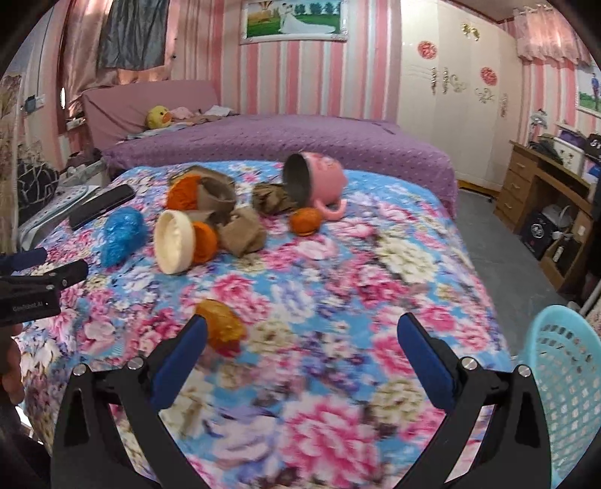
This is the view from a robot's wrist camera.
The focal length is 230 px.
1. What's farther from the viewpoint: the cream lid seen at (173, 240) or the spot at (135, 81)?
the spot at (135, 81)
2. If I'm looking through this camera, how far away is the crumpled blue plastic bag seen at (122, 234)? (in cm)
approximately 20.3 centimeters
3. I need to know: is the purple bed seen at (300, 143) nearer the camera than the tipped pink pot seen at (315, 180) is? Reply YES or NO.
NO
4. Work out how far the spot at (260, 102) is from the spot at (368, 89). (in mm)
approximately 1353 millimeters
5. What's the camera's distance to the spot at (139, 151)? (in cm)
approximately 103.3 centimeters
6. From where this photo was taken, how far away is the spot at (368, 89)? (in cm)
approximately 221.7 centimeters
